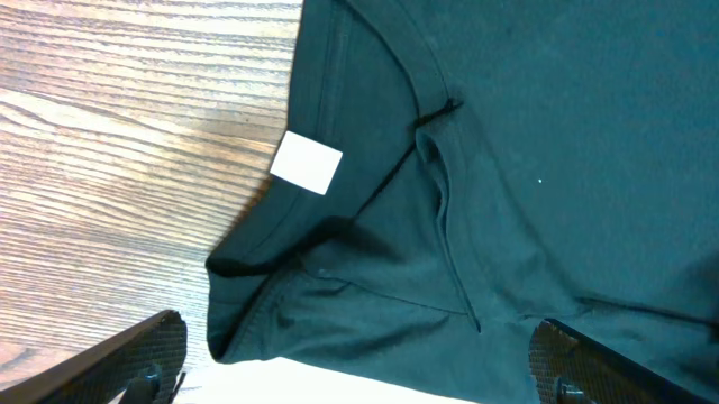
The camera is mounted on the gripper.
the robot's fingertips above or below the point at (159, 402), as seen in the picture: above
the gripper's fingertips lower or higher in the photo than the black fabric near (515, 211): lower
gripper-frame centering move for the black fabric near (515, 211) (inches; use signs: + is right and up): 4.0, -1.5
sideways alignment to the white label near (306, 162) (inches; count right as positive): -1.3
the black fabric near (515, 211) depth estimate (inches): 9.4
